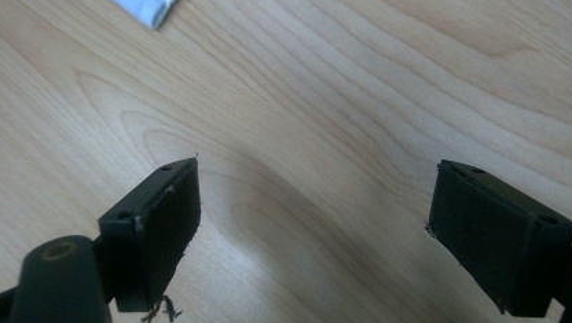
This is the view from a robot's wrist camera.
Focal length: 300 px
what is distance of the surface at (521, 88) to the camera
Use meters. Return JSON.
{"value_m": 0.124}
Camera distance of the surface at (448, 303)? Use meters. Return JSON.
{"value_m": 0.118}
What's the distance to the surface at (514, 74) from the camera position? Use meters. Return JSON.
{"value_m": 0.125}
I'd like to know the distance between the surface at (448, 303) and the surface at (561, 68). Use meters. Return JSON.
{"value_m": 0.108}
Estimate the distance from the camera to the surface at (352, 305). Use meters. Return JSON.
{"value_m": 0.121}
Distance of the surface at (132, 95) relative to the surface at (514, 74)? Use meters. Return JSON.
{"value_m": 0.168}
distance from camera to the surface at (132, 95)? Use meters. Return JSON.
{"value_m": 0.138}
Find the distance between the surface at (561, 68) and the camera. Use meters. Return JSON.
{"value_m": 0.124}
